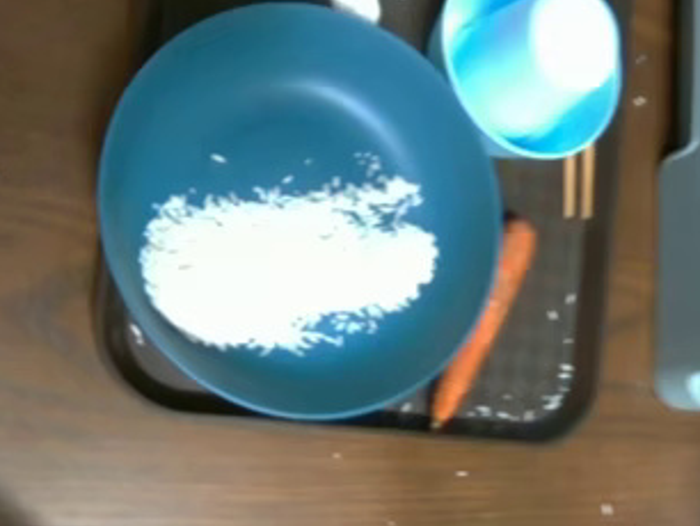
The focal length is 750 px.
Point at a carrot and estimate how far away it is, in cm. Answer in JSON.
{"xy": [520, 236], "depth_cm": 42.9}
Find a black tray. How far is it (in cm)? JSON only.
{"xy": [531, 396], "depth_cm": 46.1}
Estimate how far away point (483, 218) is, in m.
0.407
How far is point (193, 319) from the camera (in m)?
0.362
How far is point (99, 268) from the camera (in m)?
0.357
